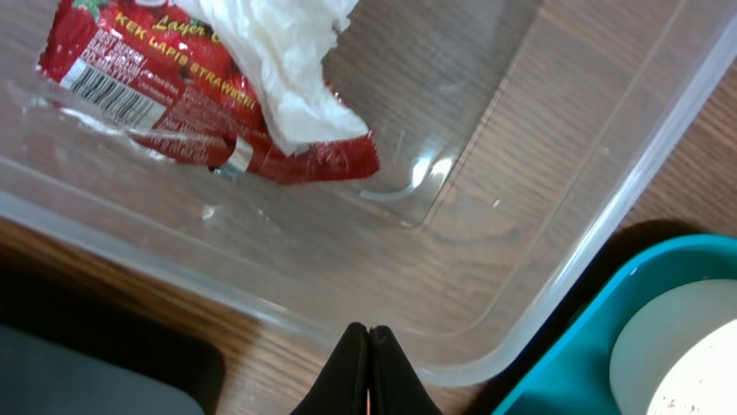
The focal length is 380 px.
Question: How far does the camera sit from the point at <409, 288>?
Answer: Approximately 20.4 centimeters.

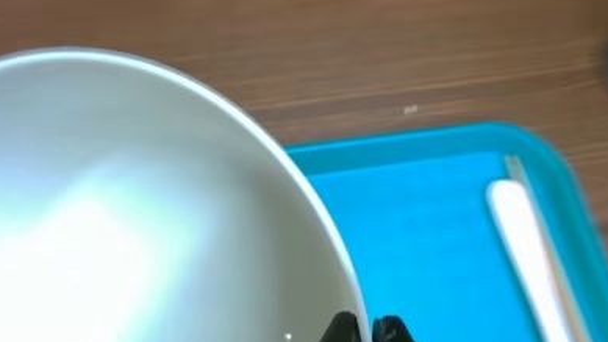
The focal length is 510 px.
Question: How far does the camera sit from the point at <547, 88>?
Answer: Approximately 34.8 centimeters.

